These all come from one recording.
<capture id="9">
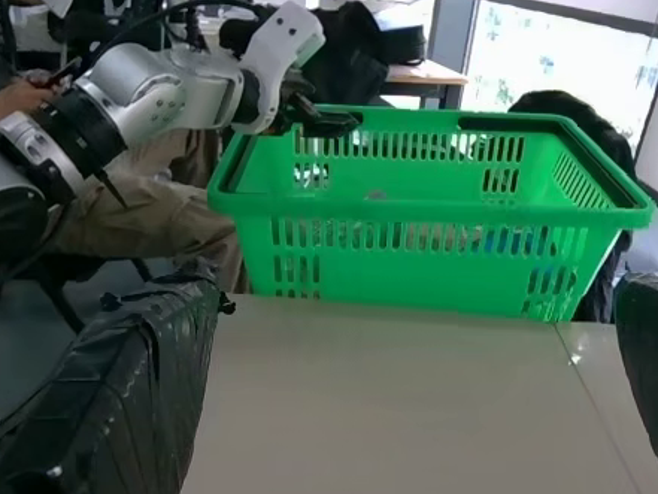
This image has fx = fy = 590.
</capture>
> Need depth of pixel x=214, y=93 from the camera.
Pixel x=214, y=93 sits about 43.9cm away.
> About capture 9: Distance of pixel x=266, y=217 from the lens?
Maybe 54.9cm.
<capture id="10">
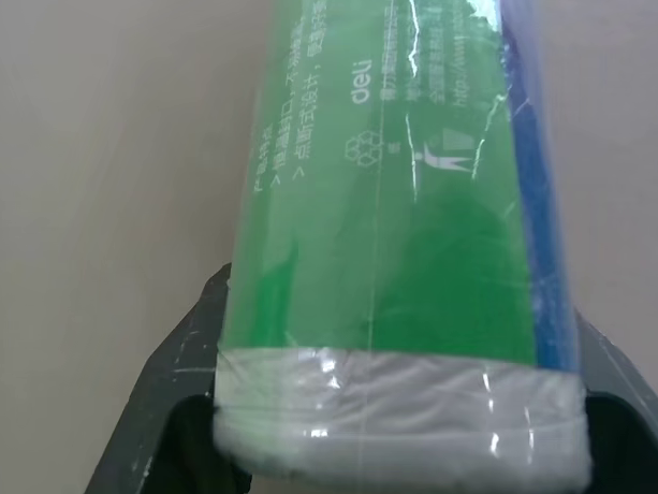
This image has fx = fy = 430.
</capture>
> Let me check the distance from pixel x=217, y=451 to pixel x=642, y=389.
My estimate is 6.5cm.
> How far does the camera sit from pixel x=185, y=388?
Estimated at 6.0cm.
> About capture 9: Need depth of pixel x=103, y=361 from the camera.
About 6.7cm from the camera.
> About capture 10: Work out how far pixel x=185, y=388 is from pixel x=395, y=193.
About 4.0cm apart.
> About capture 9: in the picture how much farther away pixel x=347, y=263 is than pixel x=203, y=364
Around 48.9cm deeper.
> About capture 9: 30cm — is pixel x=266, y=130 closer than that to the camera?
Nope
